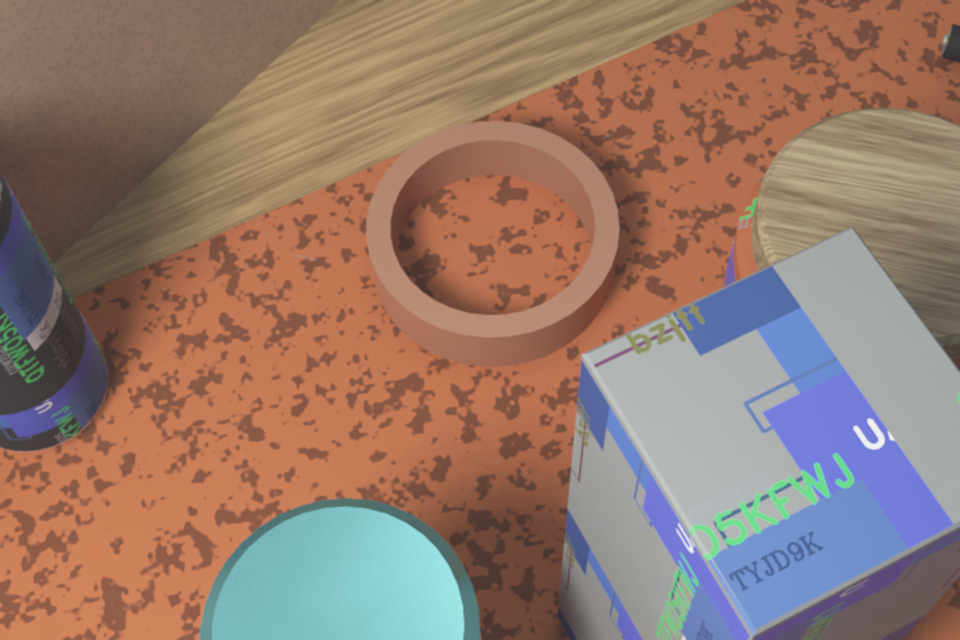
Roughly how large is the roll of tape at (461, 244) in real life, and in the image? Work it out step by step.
True size ≈ 9.2 cm
Edges: (367, 244), (617, 244)
Apparent size = 617 - 367 = 250 px
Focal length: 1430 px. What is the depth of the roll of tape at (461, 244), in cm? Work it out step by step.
Distance = focal length × true size / apparent size = 1430 × 9.2 / 250 = 52.6 cm
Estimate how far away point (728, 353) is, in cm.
30.8
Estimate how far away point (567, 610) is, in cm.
46.2
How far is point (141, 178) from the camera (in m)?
0.57
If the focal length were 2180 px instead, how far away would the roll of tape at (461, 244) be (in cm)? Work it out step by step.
Distance = focal length × true size / apparent size = 2180 × 9.2 / 250 = 80.2 cm
